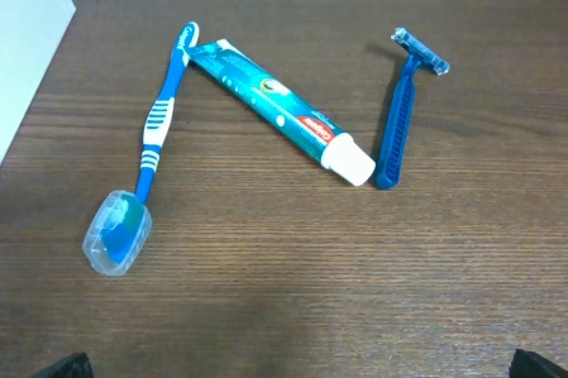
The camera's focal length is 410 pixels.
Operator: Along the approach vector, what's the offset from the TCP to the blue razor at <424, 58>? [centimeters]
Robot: 21.9 centimeters
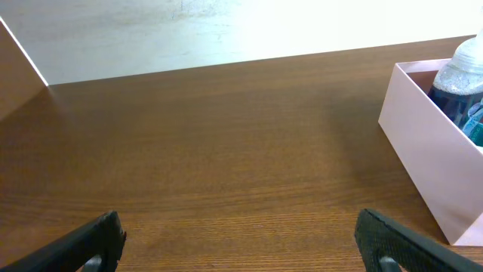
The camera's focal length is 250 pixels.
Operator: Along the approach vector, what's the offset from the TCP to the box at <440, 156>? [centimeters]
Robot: 12.6 centimeters
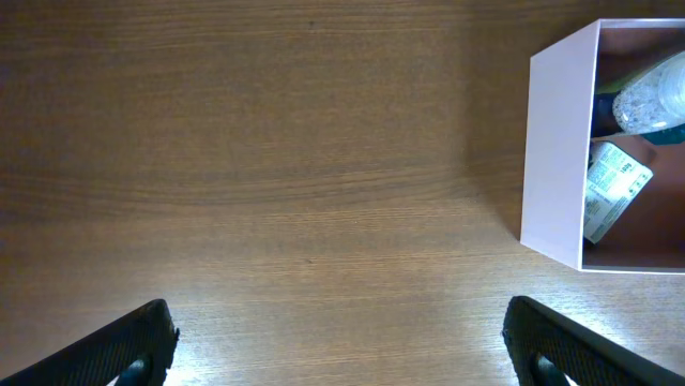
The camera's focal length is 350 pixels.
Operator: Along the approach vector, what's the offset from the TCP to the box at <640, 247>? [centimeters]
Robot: 22.6 centimeters
